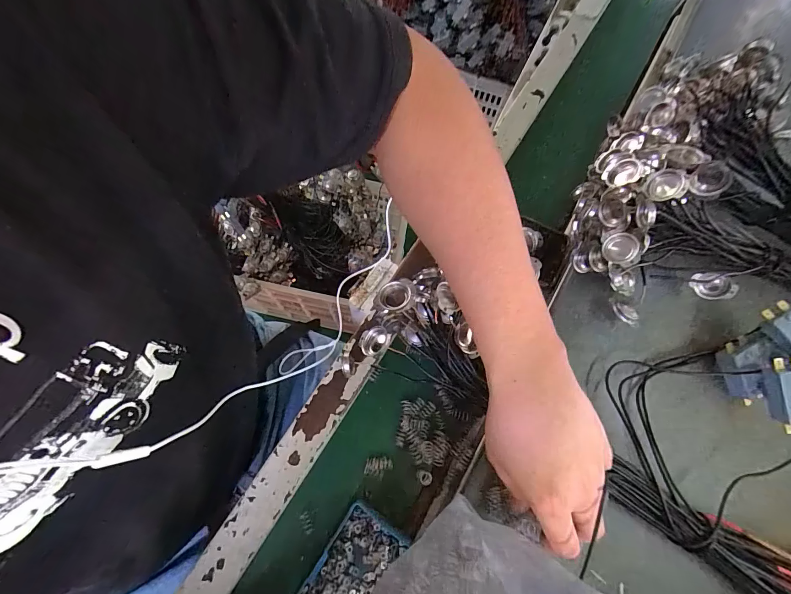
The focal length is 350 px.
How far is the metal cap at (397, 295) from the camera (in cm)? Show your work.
Endpoints: (375, 297), (415, 296)
Real span ~ 3.4 cm
Span in the image = sqrt((415 - 375)**2 + (297 - 296)**2) = 40 px
Distance from the camera = focal length * real span / span in the image = 350 * 3.4 / 40 = 29.8 cm
